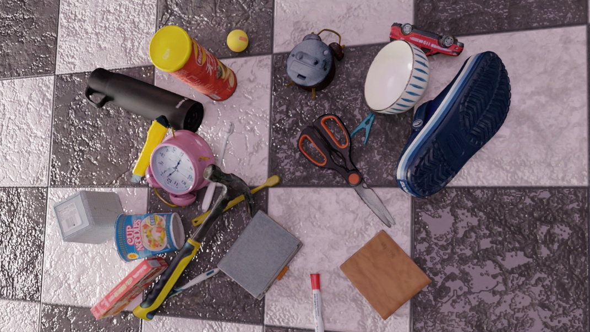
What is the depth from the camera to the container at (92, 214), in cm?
99.1
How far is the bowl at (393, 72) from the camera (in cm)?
81.8
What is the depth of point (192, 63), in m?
0.839
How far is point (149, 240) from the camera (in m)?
0.906
